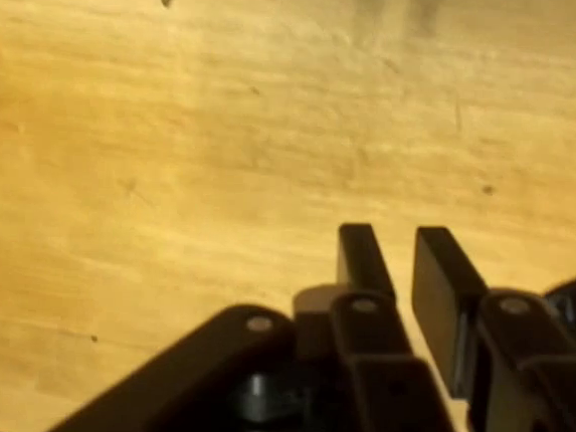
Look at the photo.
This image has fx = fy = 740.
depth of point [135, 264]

36.9 centimetres

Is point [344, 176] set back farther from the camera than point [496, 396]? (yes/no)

yes

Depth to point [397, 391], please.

9.9 centimetres

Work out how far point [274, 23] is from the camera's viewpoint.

25.5 centimetres

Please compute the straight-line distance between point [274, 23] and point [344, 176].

7.6 centimetres

